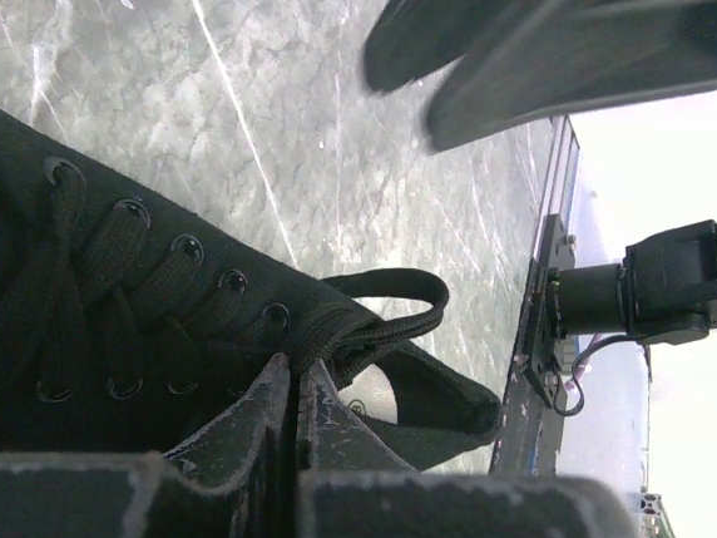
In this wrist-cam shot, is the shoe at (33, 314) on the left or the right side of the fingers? The shoe at (33, 314)? left.
